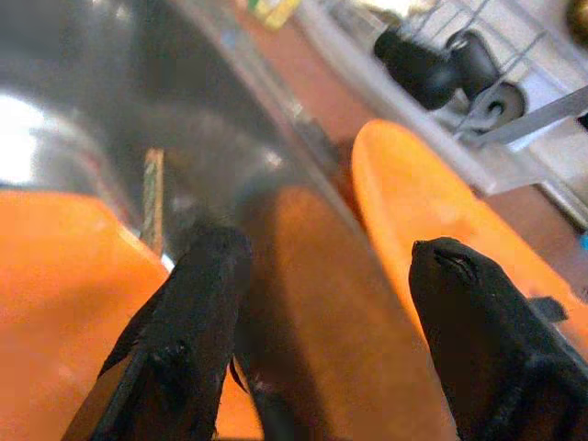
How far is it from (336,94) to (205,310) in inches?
10.82

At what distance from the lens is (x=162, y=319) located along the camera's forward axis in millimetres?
64

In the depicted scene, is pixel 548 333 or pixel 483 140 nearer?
pixel 548 333

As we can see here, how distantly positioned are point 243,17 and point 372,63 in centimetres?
12.2

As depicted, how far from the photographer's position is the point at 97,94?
0.266 metres

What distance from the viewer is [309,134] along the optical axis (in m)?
0.221

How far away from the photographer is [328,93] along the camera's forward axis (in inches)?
11.76

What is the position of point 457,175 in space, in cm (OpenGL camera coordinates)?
(13.7, 3.8, -31.7)

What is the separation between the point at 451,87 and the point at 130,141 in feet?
0.866

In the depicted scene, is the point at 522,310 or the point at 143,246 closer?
the point at 522,310

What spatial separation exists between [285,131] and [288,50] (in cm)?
13.4

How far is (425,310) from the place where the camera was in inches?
3.67

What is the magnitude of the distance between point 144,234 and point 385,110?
0.221 m

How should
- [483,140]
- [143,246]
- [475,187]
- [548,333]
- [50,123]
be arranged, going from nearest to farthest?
[548,333] → [143,246] → [50,123] → [475,187] → [483,140]

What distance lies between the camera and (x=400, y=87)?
1.063 ft

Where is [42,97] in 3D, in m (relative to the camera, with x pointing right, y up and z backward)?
(-0.181, 0.087, -0.262)

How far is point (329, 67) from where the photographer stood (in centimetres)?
34.2

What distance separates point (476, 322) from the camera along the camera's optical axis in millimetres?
69

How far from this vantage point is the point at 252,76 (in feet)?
0.747

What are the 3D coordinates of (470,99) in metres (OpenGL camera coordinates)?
(0.206, 0.143, -0.439)

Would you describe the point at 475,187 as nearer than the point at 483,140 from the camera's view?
Yes

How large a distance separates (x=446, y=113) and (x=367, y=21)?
0.125m

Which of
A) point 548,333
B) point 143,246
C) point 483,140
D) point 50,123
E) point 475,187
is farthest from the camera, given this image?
point 483,140
